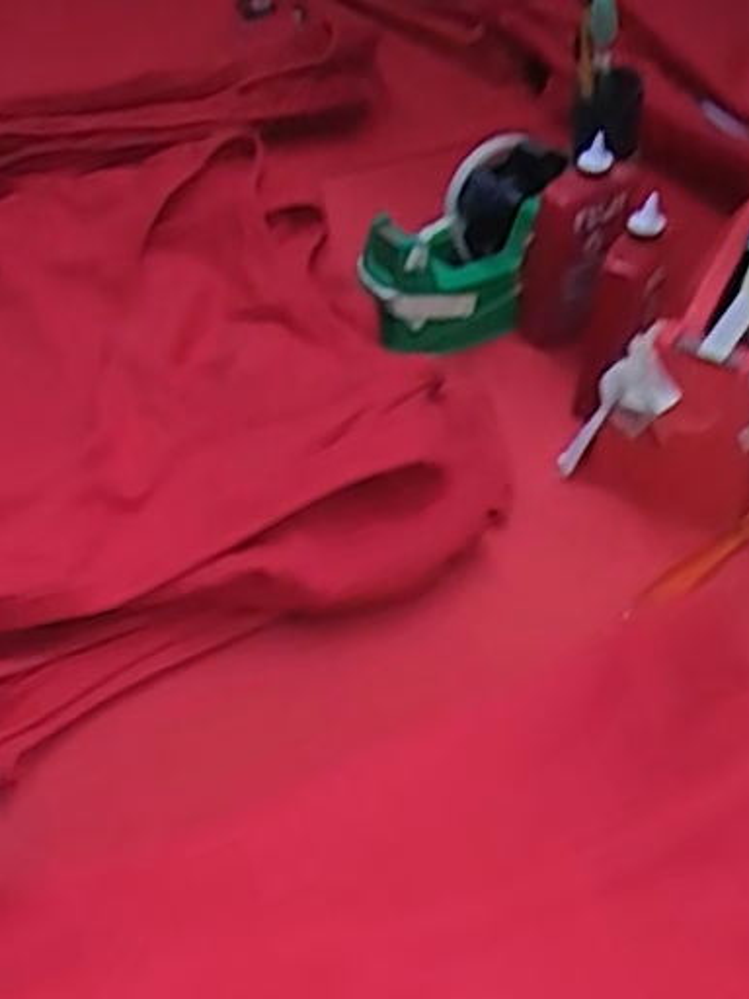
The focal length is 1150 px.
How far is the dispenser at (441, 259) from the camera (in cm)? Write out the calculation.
Opposite edges: (494, 135), (422, 353)
Physical size: about 13.4 cm
Size in the image = sqrt((494 - 422)^2 + (353 - 135)^2) = 230 px
Depth = focal length * physical size / size in the image = 1150 * 13.4 / 230 = 67.0 cm
